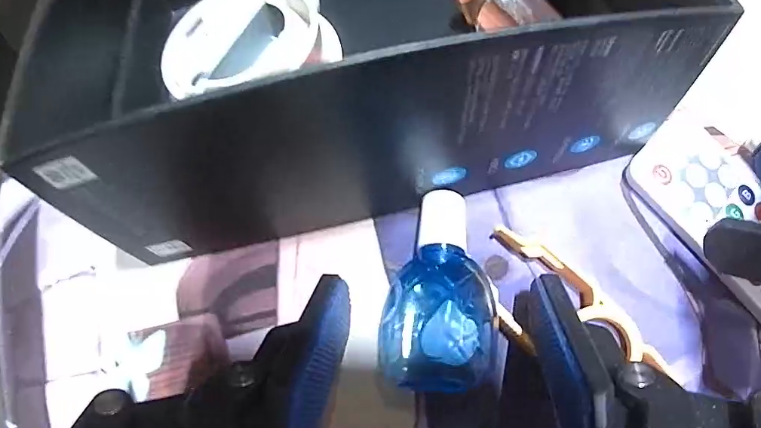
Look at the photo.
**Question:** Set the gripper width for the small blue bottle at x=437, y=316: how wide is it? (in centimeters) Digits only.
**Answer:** 2.7

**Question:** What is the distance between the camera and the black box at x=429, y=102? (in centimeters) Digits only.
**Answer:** 9.3

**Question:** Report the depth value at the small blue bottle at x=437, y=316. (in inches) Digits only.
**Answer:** 4.3

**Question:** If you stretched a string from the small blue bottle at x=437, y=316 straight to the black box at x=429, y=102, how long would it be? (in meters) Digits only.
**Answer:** 0.052

